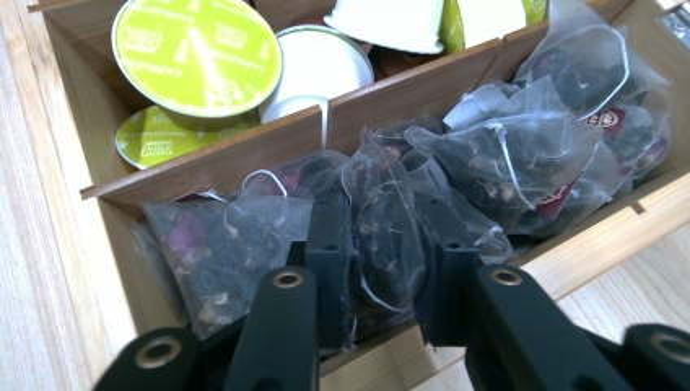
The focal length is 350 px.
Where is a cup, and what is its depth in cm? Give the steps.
Position in the image: (394, 23)
Edge pixels: (332, 26), (438, 26)
Apparent span = 438 − 332 = 106 px
Physical span ≈ 4.2 cm
Distance = focal length × physical span / apparent span = 350 × 4.2 / 106 = 13.9 cm
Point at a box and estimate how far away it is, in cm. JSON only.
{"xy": [422, 92], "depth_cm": 12.2}
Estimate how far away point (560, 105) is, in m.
0.116
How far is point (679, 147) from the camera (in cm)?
14.3
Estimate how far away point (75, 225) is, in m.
0.089
